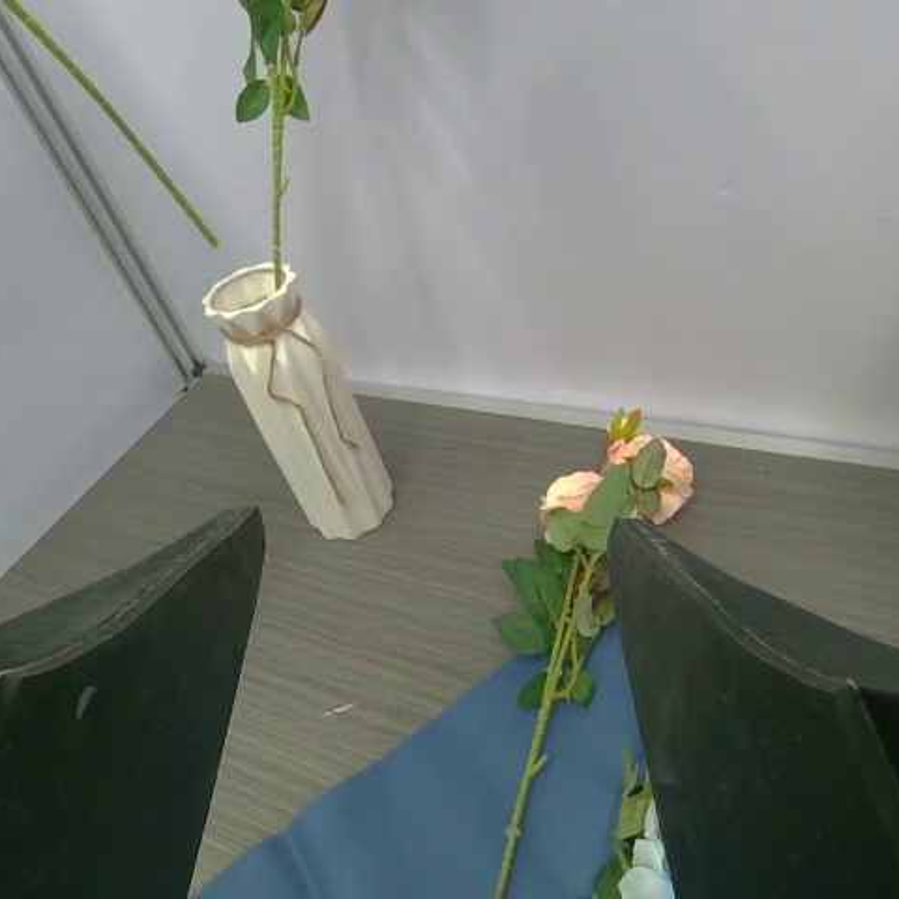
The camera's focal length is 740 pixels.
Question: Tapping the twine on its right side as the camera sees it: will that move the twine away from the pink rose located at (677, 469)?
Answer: yes

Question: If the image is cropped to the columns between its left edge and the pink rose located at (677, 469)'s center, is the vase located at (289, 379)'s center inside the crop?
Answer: yes

